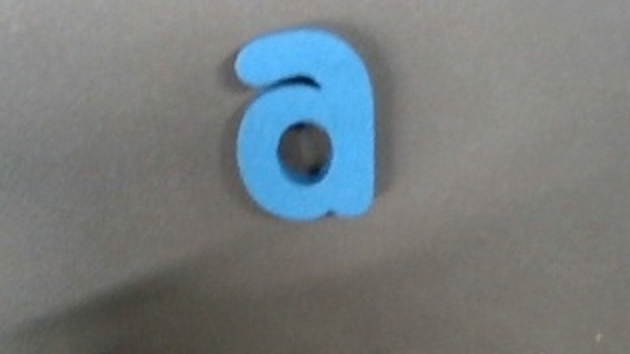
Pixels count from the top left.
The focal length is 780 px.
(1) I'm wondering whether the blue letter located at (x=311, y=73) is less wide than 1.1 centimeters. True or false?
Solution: false
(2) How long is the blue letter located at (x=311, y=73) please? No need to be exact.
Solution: 3 centimeters
